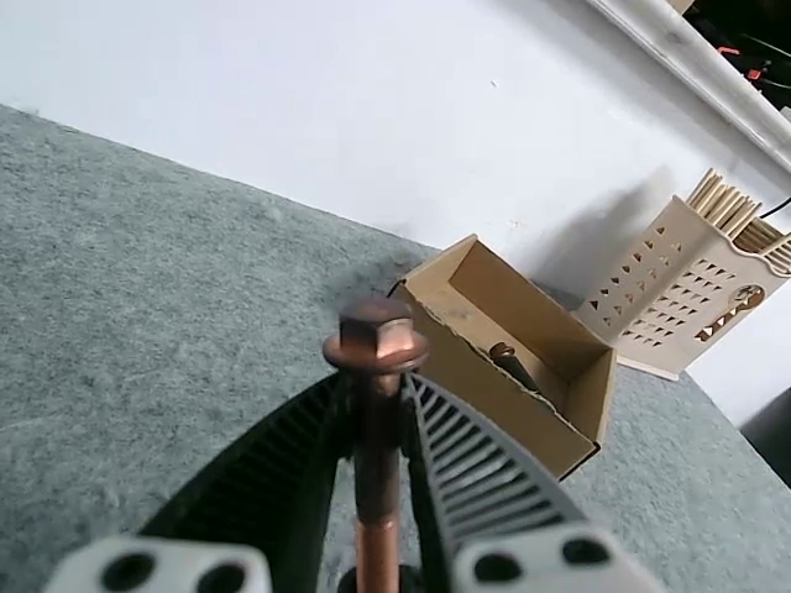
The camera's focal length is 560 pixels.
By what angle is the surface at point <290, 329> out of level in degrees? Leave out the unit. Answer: 0
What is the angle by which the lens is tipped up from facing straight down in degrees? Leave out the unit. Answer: 62
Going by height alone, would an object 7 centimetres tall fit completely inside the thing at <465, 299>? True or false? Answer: false
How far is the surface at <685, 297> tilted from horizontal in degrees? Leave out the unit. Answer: 88
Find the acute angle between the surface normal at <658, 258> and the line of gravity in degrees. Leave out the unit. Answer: 87
